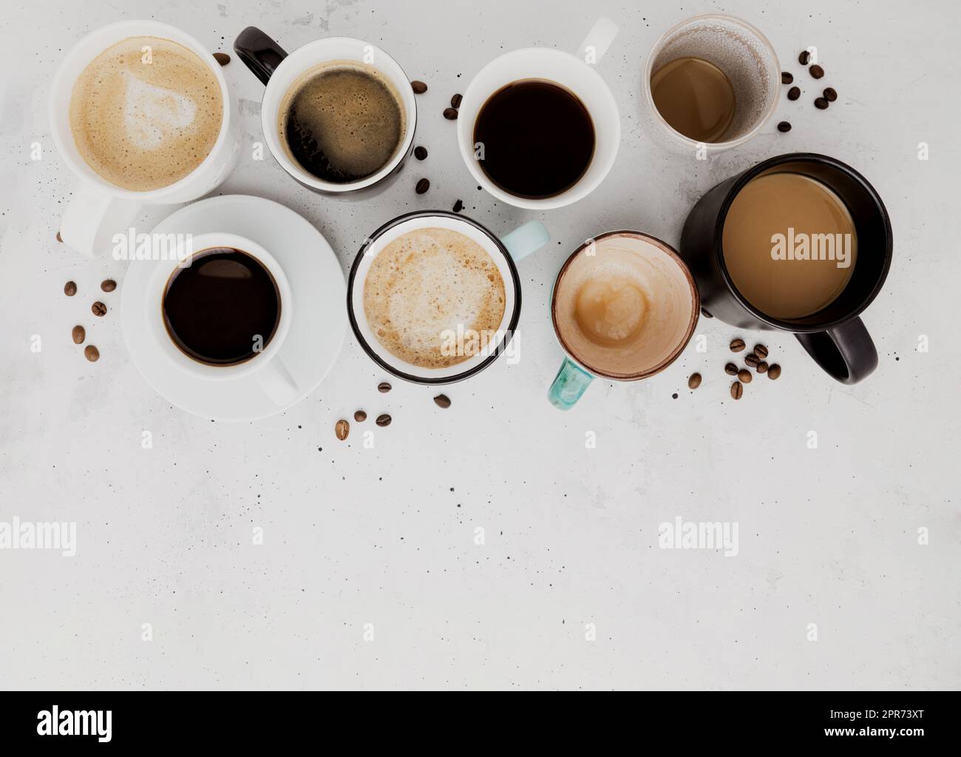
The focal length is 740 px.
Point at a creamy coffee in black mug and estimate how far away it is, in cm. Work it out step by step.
Location: (794, 255)
Endpoints: (724, 182), (877, 365)
Size in pixels = √((877 − 724)² + (365 − 182)²) = 239 px
True size ≈ 14.2 cm
Distance = focal length × true size / size in pixels = 740 × 14.2 / 239 = 44.0 cm
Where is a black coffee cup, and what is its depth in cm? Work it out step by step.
Location: (834, 318)
Endpoints: (707, 192), (877, 351)
Size in pixels = √((877 − 707)² + (351 − 192)²) = 233 px
True size ≈ 13.3 cm
Distance = focal length × true size / size in pixels = 740 × 13.3 / 233 = 42.2 cm
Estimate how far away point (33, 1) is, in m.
0.486
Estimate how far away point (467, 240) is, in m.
0.451
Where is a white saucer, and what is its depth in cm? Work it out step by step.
Location: (304, 327)
Endpoints: (170, 400), (313, 227)
Size in pixels = √((313 − 170)² + (400 − 227)²) = 224 px
True size ≈ 14.0 cm
Distance = focal length × true size / size in pixels = 740 × 14.0 / 224 = 46.2 cm
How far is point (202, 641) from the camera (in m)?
0.505
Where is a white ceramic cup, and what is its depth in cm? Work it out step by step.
Location: (111, 198)
Endpoints: (103, 250), (157, 21)
Size in pixels = √((157 − 103)² + (250 − 21)²) = 235 px
True size ≈ 13.2 cm
Distance = focal length × true size / size in pixels = 740 × 13.2 / 235 = 41.6 cm
